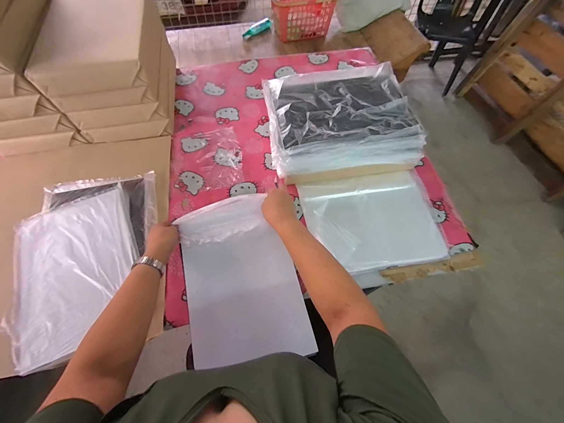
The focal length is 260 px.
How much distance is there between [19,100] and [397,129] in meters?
0.968

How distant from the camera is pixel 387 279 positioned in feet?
2.040

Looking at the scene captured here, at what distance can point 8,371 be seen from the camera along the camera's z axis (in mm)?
522

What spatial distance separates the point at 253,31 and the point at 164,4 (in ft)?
3.077

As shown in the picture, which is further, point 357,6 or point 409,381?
point 357,6

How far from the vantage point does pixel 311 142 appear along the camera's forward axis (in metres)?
0.659

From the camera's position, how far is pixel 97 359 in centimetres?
37.0

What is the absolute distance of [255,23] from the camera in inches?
66.70

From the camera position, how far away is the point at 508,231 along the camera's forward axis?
1.421 meters

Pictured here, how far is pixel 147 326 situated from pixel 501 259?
1744 mm

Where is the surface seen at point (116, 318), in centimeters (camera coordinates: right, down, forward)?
(-27.5, 17.8, 42.6)

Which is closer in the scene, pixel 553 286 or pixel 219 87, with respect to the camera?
pixel 219 87

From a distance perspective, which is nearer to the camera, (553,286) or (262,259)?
(262,259)

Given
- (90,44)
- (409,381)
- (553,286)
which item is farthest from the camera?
(553,286)

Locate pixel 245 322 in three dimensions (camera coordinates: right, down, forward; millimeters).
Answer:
(-84, 252, 580)

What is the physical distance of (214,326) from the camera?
569 mm

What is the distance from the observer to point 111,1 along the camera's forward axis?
690 millimetres

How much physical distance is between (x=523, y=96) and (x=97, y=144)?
2.249m

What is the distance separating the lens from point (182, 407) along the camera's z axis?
27.1 centimetres

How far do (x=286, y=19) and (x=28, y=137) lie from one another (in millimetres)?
1385

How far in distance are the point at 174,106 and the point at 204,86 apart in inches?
5.47

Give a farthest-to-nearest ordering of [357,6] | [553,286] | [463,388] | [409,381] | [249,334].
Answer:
[357,6] → [553,286] → [463,388] → [249,334] → [409,381]

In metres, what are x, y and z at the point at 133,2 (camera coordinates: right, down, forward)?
(-0.401, -0.564, 0.692)
